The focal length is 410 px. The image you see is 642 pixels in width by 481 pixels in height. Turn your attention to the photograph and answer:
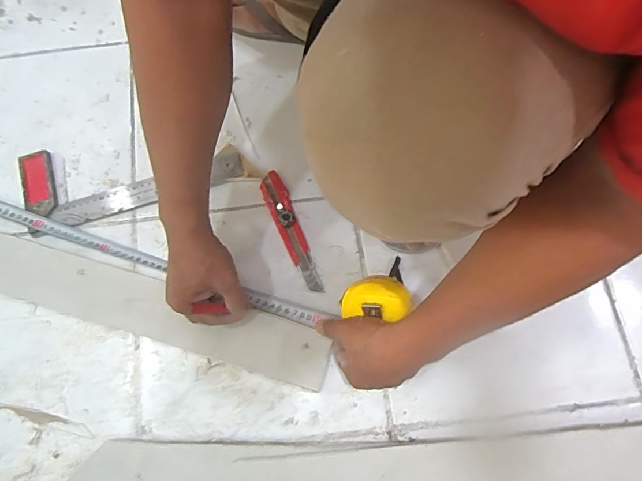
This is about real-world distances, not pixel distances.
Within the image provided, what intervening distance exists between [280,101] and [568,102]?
1.497 ft

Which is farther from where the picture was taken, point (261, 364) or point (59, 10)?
point (59, 10)

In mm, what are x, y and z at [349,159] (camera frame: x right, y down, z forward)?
(14, -41, 211)

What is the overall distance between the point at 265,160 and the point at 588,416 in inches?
19.65

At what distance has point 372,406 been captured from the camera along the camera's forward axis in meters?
0.499

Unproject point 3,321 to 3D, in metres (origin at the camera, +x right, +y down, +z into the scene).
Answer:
(-0.410, 0.105, 0.499)

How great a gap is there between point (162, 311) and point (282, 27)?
43.0 cm

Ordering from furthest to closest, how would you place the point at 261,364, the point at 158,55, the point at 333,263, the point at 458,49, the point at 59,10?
the point at 59,10 → the point at 333,263 → the point at 261,364 → the point at 158,55 → the point at 458,49

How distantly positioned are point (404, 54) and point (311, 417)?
42.3cm

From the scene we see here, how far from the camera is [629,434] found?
0.488 m

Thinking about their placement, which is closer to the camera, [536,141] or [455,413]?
[536,141]

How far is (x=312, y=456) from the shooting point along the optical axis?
449 mm

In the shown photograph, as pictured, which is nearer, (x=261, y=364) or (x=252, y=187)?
(x=261, y=364)

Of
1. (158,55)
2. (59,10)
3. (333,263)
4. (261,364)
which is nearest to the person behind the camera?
(158,55)

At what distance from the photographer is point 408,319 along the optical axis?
1.283 ft

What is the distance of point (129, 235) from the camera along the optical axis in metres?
0.536

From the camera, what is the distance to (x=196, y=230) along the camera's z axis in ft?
1.355

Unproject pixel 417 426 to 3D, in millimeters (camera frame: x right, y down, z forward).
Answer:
(111, 217, 496)

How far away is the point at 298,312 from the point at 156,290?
0.184 meters

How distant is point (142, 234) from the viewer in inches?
21.24

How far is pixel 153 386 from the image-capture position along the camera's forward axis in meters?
0.485

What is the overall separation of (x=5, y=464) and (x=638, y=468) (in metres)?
0.696

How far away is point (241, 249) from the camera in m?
0.545
